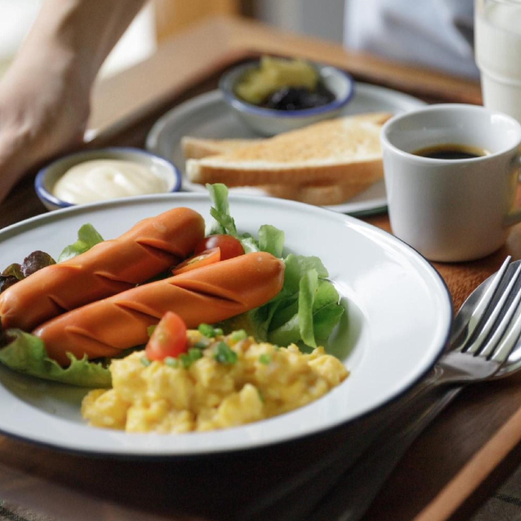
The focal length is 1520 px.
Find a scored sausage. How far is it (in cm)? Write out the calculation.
Pixel: (162, 298)
Opposite edges: (45, 343), (283, 269)
Span in the image = √((283 - 45)² + (343 - 269)²) = 249 px
True span ≈ 10.7 cm
Distance = focal length × true span / span in the image = 1520 × 10.7 / 249 = 65.3 cm
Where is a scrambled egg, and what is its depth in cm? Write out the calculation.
Pixel: (212, 385)
Opposite edges: (82, 405), (344, 366)
Span in the image = √((344 - 82)² + (405 - 366)²) = 265 px
True span ≈ 10.4 cm
Distance = focal length × true span / span in the image = 1520 × 10.4 / 265 = 59.7 cm
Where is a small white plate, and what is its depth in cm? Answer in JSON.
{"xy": [50, 410], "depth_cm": 62.8}
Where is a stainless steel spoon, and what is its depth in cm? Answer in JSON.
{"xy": [461, 363], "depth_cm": 65.9}
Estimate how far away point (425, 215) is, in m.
0.745
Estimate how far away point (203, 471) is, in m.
0.614
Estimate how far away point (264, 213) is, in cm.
75.0
